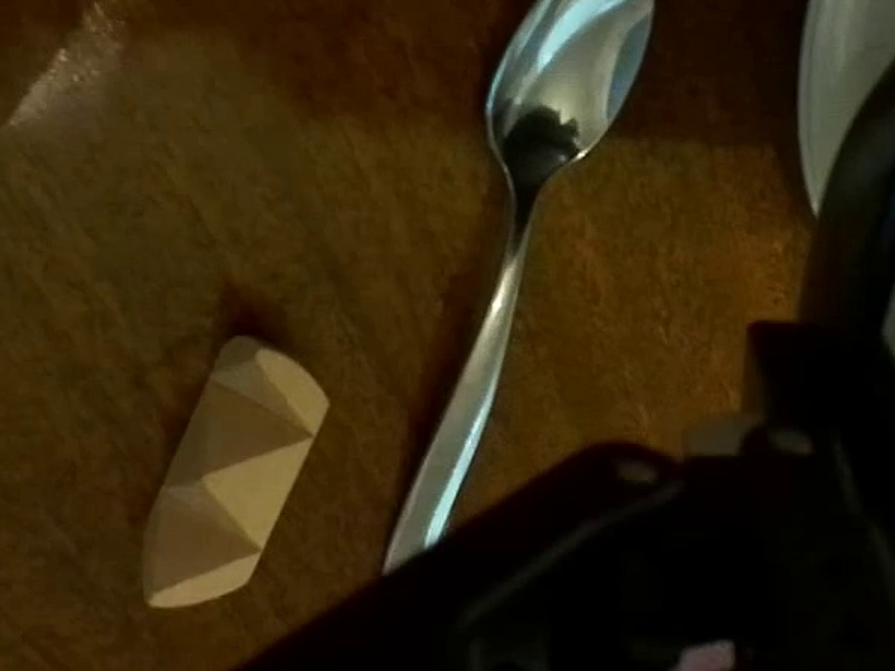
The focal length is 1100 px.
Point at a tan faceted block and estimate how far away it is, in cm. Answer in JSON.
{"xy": [233, 480], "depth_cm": 28.0}
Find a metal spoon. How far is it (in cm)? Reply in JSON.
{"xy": [549, 130], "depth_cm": 29.7}
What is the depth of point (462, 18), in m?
0.284
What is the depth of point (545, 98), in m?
0.291
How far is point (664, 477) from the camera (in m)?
0.120
